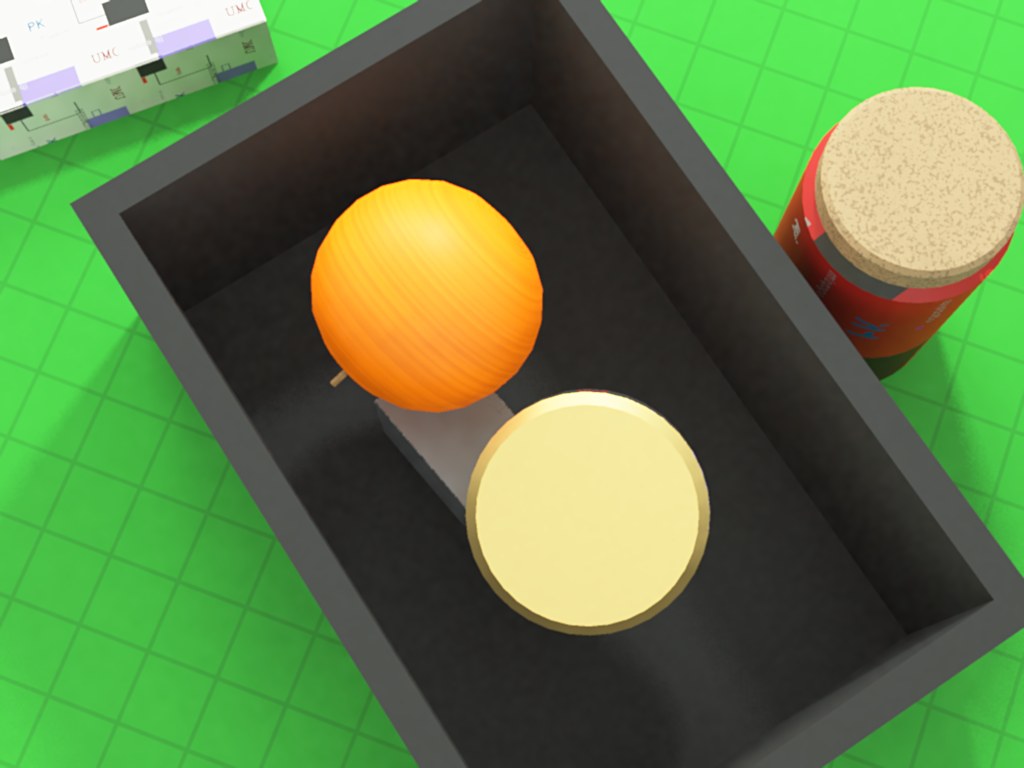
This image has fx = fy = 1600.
Question: I need to know: is the jar at [903, 217] nearer the camera than point [722, 513] is?
Answer: yes

Question: Straight-line distance, the can at [587, 512] to the jar at [903, 217], in mm? Just the number.
Answer: 146

Question: Distance of the can at [587, 512] from the lens, in mm? Just the number.
Answer: 552

Question: At what distance from the camera does point [576, 503] appear, in mm? Just the number.
Answer: 553

Question: Can you tell me which is farther away, point [594, 391] or point [15, 290]?
Answer: point [15, 290]

Question: what is distance of point [653, 670] to the camera
Give it in mm. Just the number.
Answer: 635

Question: i need the depth for point [643, 764]
Give it in mm. Just the number.
Answer: 626

